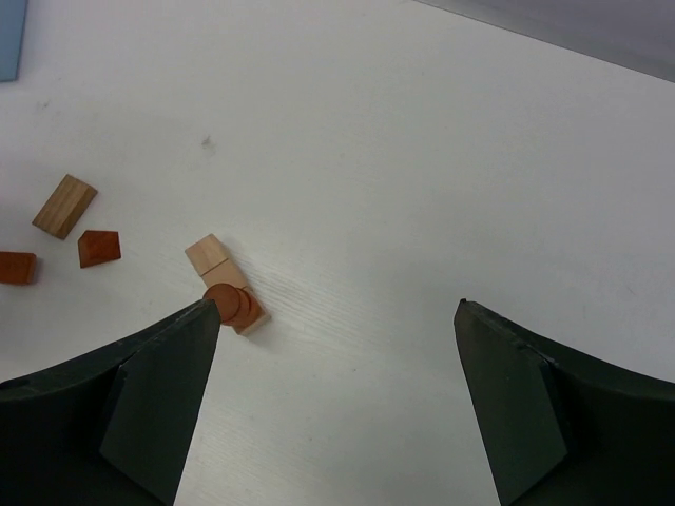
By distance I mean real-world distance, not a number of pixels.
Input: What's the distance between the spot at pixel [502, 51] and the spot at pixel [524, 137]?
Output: 10.8 cm
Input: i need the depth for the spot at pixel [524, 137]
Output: 42.5 cm
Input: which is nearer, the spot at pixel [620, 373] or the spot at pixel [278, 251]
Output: the spot at pixel [620, 373]
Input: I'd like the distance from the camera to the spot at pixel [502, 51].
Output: 45.4 cm
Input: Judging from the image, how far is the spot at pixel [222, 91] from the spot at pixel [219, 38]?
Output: 7.1 cm
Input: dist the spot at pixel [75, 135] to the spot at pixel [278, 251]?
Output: 25.9 cm
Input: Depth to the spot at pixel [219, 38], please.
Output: 46.9 cm
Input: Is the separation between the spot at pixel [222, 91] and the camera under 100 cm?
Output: yes
